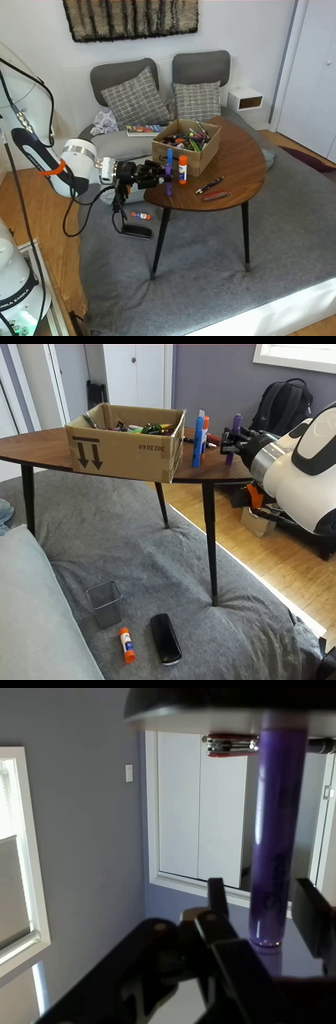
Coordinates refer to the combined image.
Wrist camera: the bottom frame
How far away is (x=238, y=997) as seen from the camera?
0.257 ft

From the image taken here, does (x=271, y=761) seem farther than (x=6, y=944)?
No

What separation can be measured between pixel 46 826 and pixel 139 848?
0.916m

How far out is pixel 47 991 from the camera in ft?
6.853

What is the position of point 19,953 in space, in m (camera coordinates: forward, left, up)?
(1.861, 0.770, -0.511)

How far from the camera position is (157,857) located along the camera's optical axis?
2.739 meters

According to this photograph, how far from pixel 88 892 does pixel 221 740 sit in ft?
6.988

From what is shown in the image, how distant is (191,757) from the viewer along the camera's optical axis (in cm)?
241.6

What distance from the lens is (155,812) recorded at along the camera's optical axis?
264.0cm

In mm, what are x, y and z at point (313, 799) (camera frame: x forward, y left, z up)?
(2101, -921, 357)

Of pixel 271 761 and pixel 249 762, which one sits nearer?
pixel 271 761

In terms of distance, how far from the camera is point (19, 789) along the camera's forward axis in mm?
1734

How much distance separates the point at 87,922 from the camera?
2305 millimetres

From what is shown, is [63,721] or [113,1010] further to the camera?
[63,721]

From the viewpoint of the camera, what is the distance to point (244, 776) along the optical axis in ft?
7.411

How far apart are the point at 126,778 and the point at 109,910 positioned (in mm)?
947

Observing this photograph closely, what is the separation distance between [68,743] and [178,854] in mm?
1110

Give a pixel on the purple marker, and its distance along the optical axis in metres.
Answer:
[278, 809], 0.125 metres
